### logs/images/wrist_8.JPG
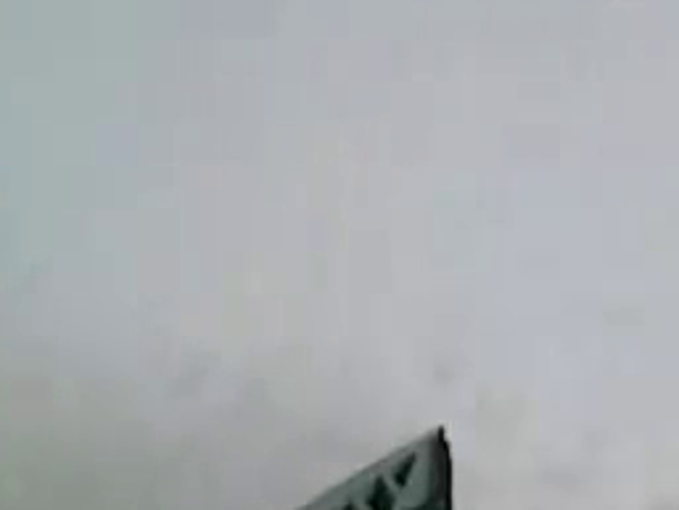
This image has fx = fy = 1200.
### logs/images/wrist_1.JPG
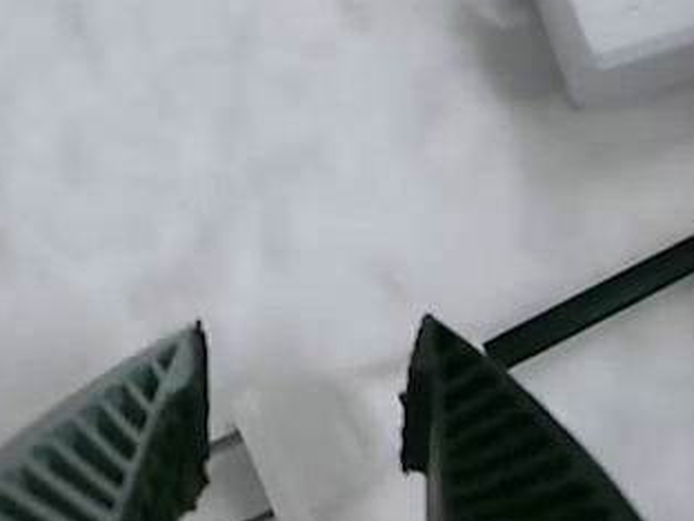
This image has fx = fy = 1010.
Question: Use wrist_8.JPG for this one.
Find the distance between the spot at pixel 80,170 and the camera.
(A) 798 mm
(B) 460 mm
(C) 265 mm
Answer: (C) 265 mm

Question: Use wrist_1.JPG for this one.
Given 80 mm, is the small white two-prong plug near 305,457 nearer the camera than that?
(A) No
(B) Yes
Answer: (A) No

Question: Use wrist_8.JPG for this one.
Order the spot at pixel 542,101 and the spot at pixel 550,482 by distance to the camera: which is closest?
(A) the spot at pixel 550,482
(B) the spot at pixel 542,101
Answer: (A) the spot at pixel 550,482

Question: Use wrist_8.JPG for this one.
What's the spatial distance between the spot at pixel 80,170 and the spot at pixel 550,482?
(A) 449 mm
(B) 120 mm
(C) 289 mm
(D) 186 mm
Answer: (B) 120 mm

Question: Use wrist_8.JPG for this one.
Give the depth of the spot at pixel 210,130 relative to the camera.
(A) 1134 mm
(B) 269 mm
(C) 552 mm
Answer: (B) 269 mm

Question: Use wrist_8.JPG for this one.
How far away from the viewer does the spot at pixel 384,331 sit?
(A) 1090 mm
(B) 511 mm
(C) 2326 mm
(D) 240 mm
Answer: (D) 240 mm

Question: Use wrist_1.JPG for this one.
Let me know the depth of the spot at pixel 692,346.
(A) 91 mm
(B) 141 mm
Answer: (B) 141 mm

